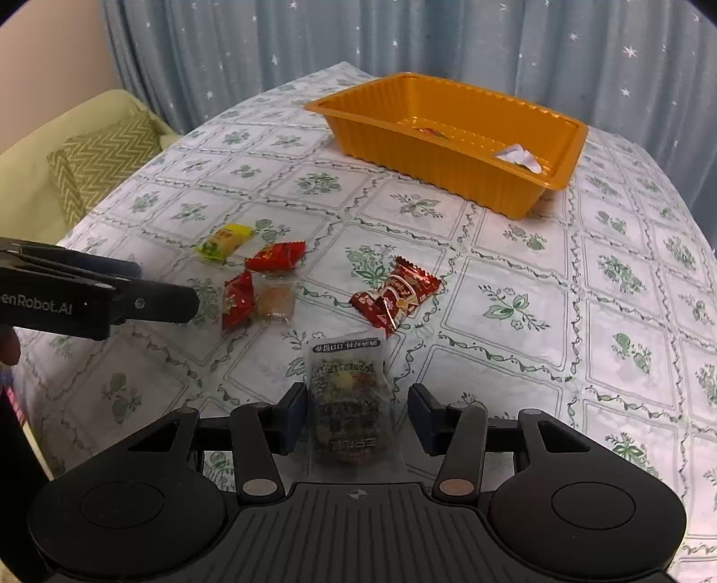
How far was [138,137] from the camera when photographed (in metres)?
0.869

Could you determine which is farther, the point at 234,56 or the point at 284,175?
the point at 234,56

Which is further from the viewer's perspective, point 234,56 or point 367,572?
point 234,56

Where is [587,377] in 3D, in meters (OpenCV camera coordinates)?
(0.143, 0.042, 0.170)

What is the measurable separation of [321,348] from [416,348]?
0.064m

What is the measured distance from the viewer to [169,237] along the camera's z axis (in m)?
0.277

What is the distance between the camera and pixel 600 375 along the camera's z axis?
0.557 ft

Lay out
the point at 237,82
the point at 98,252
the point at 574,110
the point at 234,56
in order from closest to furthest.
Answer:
the point at 98,252, the point at 574,110, the point at 234,56, the point at 237,82

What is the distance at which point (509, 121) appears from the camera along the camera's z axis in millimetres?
348

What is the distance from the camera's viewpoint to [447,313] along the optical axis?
20.8 centimetres

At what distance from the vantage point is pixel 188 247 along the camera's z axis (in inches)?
10.46

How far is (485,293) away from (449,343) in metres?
0.051

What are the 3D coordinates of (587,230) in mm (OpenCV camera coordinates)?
(224, -77, 265)

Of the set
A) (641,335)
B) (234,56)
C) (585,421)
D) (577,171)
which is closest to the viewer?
(585,421)

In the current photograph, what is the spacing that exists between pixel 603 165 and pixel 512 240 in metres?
0.307

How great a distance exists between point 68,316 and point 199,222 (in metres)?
0.219

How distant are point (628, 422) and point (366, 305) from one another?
184 millimetres

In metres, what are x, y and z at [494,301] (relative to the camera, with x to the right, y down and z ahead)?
(0.092, -0.006, 0.213)

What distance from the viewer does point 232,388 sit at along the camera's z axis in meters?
0.180

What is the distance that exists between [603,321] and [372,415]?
189 millimetres

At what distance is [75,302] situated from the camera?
9.5 centimetres

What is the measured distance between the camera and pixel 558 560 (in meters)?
0.034
